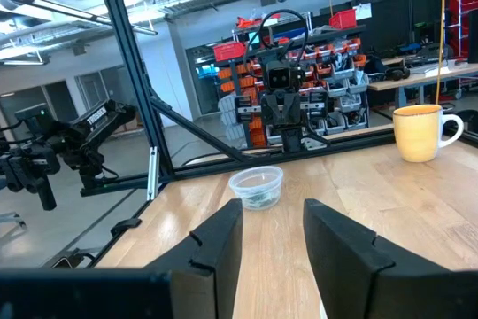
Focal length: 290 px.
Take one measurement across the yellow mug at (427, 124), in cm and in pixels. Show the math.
Actual size ≈ 10.5 cm
Edges: (425, 105), (432, 157)
Size in pixels = sqrt((432 - 425)^2 + (157 - 105)^2) = 52 px
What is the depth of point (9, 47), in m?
4.633
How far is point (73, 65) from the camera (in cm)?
506.1
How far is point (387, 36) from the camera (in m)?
3.632
